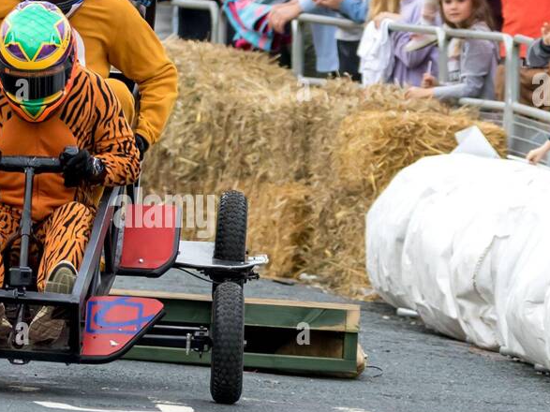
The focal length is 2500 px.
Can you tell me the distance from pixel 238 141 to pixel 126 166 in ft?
21.4

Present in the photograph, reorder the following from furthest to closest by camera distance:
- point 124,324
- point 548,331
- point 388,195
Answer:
point 388,195 > point 548,331 > point 124,324

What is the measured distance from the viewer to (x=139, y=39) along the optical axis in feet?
37.4

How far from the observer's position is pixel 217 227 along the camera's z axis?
11.1m

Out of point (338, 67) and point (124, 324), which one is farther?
point (338, 67)

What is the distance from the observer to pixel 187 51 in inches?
695

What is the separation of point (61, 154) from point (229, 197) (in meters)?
1.13

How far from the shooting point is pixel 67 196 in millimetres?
10872

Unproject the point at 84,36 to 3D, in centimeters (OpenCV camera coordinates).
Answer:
(-87, -78, 1139)

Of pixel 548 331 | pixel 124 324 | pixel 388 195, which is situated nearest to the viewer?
pixel 124 324

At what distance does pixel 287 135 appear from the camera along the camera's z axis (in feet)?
55.2

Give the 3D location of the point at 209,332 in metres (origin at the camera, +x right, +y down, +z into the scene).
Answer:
(-0.28, 0.55, 10.82)

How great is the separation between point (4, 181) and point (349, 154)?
5.39 metres

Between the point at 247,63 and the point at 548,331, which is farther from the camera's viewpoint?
the point at 247,63

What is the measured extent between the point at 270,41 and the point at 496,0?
9.37ft

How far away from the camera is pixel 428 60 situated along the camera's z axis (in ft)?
54.1

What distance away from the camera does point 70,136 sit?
10816 mm

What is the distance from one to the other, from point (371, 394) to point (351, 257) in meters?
4.70

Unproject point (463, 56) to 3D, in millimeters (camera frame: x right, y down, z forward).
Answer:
(1209, -960, 16139)

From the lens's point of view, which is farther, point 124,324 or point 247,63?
point 247,63

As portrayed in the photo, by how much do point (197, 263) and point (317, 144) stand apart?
18.4ft

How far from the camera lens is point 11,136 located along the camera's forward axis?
10.8 m

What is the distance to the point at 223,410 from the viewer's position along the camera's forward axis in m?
10.5
